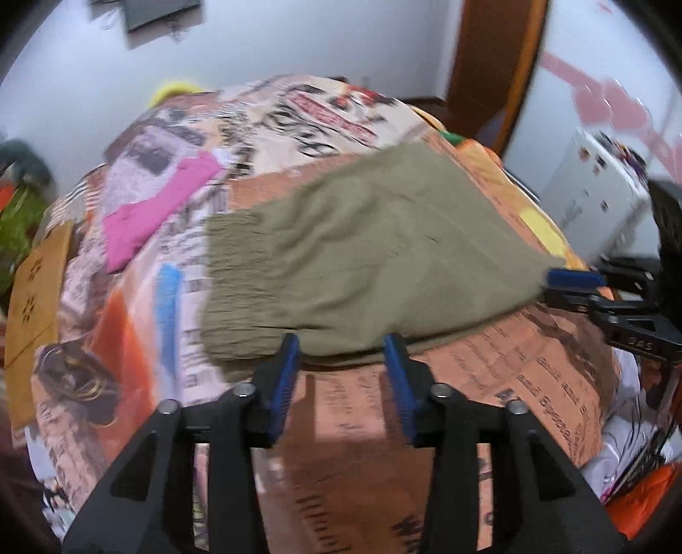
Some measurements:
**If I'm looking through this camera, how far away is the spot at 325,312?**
Close to 17.2 cm.

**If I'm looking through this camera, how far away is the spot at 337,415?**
Close to 14.4 cm.

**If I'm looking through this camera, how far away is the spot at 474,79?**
Close to 149.9 cm.

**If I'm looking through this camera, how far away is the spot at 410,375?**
Close to 8.9 cm.

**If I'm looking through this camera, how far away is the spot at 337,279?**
Close to 19.5 cm.

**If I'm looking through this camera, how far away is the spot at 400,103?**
Close to 50.1 cm.

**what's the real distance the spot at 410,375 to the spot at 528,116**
About 150.7 cm, straight-line.

